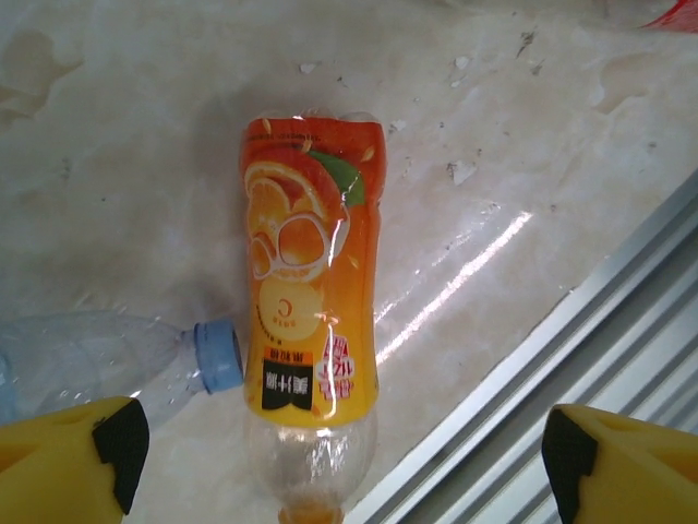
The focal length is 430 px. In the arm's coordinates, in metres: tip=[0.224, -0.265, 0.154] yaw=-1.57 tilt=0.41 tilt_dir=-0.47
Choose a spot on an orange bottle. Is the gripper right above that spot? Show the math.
Orange bottle: at (312, 317)
Going straight down, the gripper lands at: (307, 334)
Offset right in the image ≈ 0.003 m
Offset up in the image ≈ 0.007 m
Image right, in the arm's axes = (cos(yaw), sin(yaw)) = (cos(-1.57), sin(-1.57)) = (0.001, -1.000)
Image up, in the arm's axes = (-sin(yaw), cos(yaw)) = (1.000, 0.001)
Move = offset right × image right + offset up × image up = 0.003 × (0.001, -1.000) + 0.007 × (1.000, 0.001) = (0.007, -0.003) m
New position = tip + move = (0.224, -0.265) + (0.007, -0.003) = (0.231, -0.268) m
Length of the move = √(0.007² + (-0.003)²) = 0.008 m
Lined up (within 0.02 m)? 0.008 < 0.02, so yes
